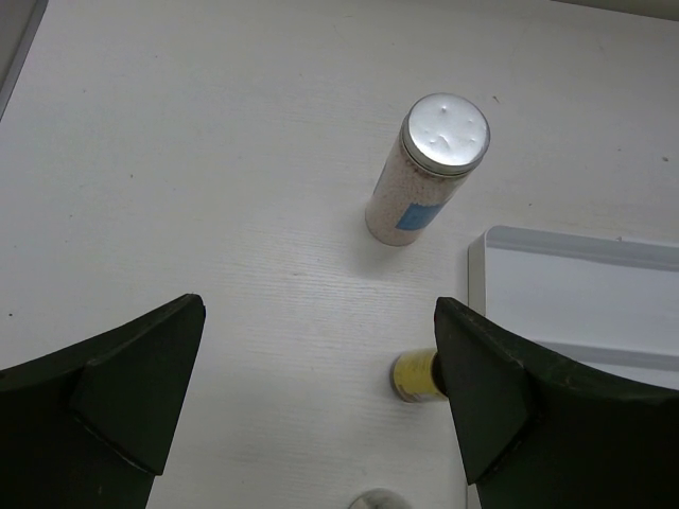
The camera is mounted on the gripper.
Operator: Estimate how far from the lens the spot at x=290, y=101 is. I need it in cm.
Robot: around 44.4cm
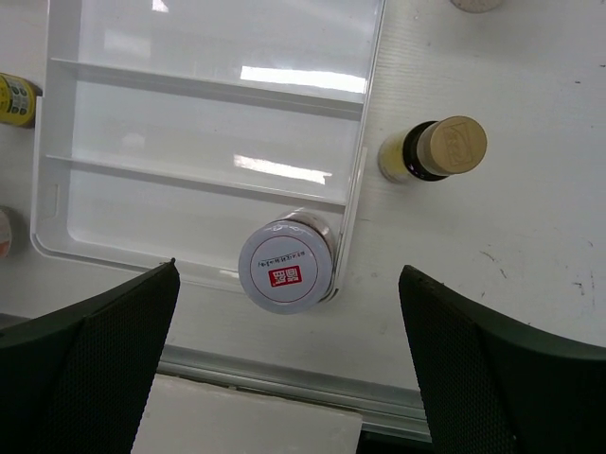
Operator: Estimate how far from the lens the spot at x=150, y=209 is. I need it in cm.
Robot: around 34.5cm
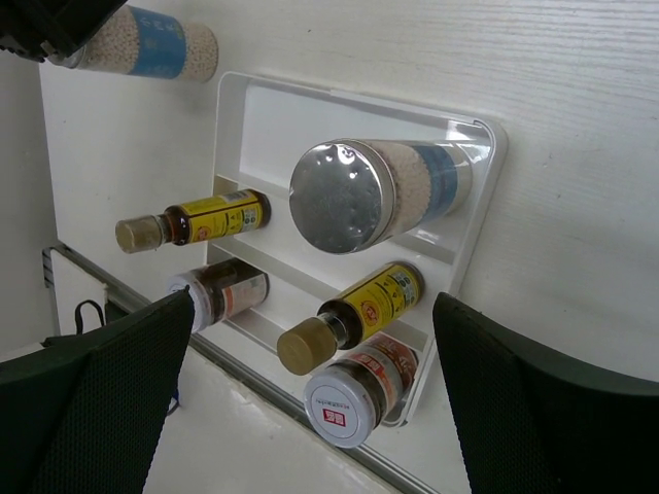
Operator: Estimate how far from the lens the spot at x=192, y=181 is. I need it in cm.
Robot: around 50.1cm
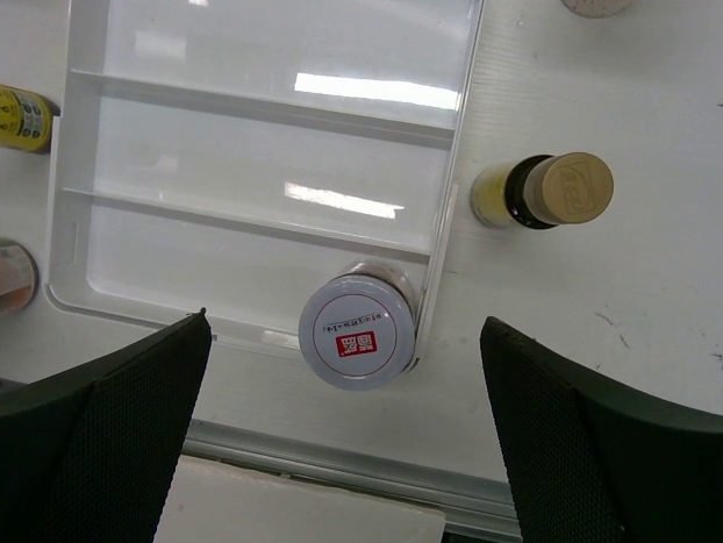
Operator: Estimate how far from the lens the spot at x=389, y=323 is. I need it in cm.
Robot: around 23.6cm
